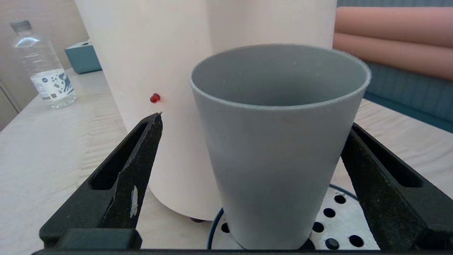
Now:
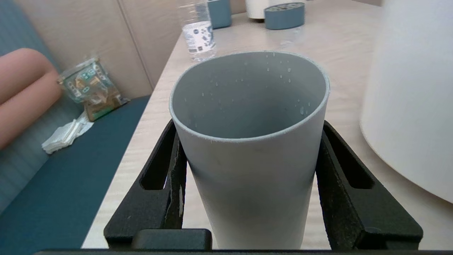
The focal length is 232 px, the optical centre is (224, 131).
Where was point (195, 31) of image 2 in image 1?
[44, 79]
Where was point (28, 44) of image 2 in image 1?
out of view
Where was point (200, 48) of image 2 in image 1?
[53, 95]
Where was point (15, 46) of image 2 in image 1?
out of view
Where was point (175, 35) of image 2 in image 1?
hidden
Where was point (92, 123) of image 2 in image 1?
out of view
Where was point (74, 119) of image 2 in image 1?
out of view
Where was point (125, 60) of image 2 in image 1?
out of view
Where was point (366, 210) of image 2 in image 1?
on the gripper
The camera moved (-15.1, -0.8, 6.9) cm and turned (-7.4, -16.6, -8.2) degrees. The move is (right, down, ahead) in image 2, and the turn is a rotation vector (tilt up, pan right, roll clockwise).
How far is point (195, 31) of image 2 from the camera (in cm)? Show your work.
Same point in image 1: (44, 79)
Lens distortion: small
Corrected for the turn = (44, 79) rotated by (7.4, 16.6, 8.2) degrees = (139, 39)
Parallax in x = 139 − 195 = -56 px
Pixels from centre = 139 − 224 = -85 px
Depth = (focal length × move right − pixels from centre × move ahead) / parallax = (232 × (-15.1) − (-85) × 6.9) / (-56) = (-3503.2 − (-586.5)) / (-56) = -2916.7 / (-56) = 52.1 cm
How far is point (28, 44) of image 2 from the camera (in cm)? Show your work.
Same point in image 1: out of view, so can't triangulate
Depth by eye ≈ 91.2 cm
